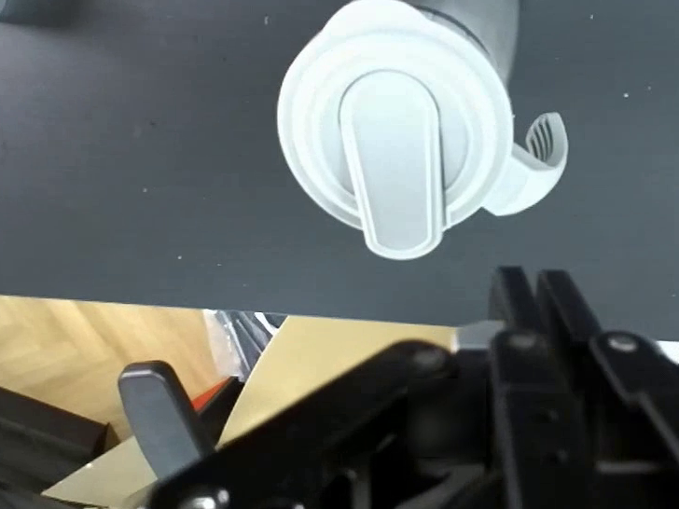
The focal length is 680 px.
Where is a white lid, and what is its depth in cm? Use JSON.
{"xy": [394, 116], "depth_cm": 24.3}
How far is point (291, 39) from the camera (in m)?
0.479
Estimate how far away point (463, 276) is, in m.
0.561
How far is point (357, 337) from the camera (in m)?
0.859
